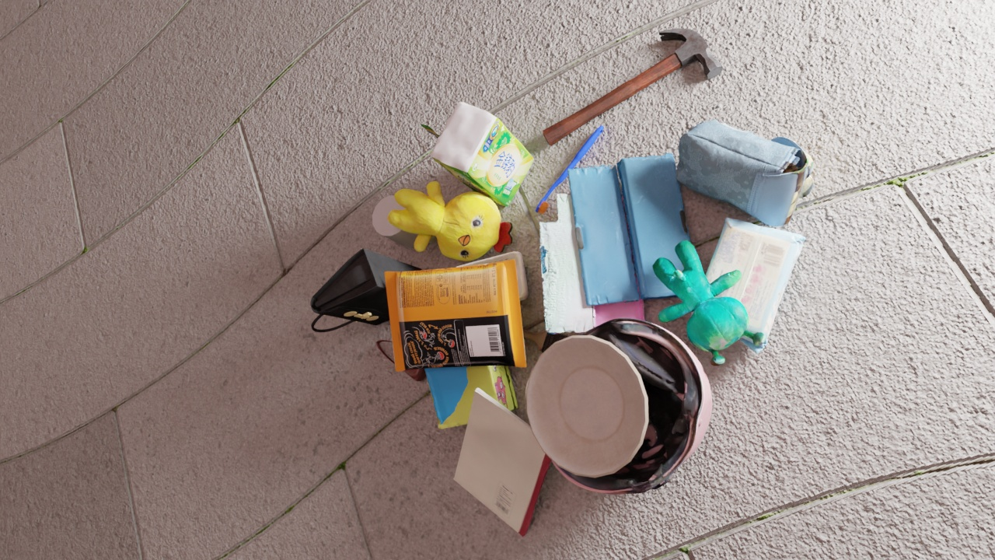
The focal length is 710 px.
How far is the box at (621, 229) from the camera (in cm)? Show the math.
Endpoints: (626, 157), (645, 298)
Physical span ≈ 21.9 cm
Span in pixels = √((645 − 626)² + (298 − 157)²) = 142 px
Distance = focal length × physical span / span in pixels = 710 × 21.9 / 142 = 109.5 cm
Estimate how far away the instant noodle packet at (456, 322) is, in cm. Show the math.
Endpoints: (389, 315), (521, 315)
Physical span ≈ 20.4 cm
Span in pixels = 521 − 389 = 132 px
Distance = focal length × physical span / span in pixels = 710 × 20.4 / 132 = 109.7 cm
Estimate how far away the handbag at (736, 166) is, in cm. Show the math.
Endpoints: (681, 136), (807, 195)
Physical span ≈ 20.5 cm
Span in pixels = √((807 − 681)² + (195 − 136)²) = 139 px
Distance = focal length × physical span / span in pixels = 710 × 20.5 / 139 = 104.7 cm
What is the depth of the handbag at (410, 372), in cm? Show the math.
Endpoints: (377, 340), (424, 379)
Physical span ≈ 10.9 cm
Span in pixels = √((424 − 377)² + (379 − 340)²) = 61 px
Distance = focal length × physical span / span in pixels = 710 × 10.9 / 61 = 126.9 cm
